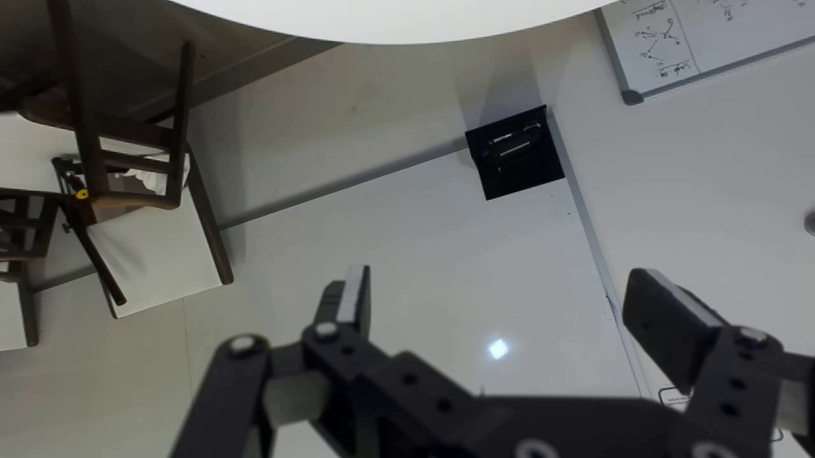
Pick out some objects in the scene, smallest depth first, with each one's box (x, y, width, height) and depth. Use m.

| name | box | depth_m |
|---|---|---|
| brown wooden chair | [0, 0, 195, 209] | 1.071 |
| whiteboard | [597, 0, 218, 105] | 1.151 |
| whiteboard | [184, 150, 455, 246] | 1.256 |
| brown wooden chair | [60, 149, 174, 169] | 1.604 |
| brown wooden chair | [0, 190, 60, 71] | 1.701 |

